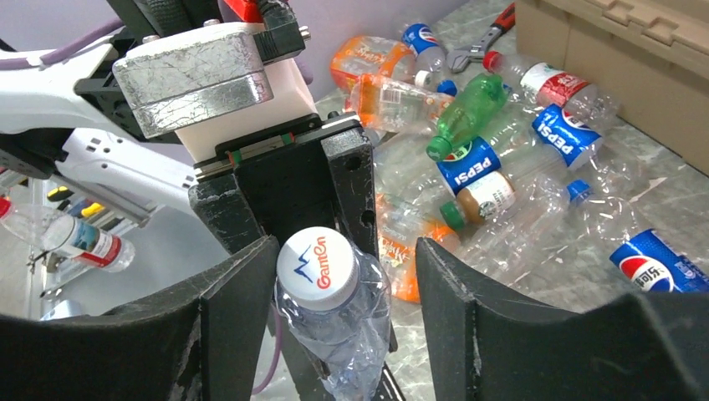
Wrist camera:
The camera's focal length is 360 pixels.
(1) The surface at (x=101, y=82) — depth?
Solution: 0.244 m
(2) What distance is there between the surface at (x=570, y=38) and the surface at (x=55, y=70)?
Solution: 0.579 m
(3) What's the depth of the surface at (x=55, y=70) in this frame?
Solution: 0.271 m
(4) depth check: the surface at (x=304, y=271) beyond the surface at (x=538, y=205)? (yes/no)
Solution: no
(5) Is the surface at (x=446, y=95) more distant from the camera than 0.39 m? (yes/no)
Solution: yes
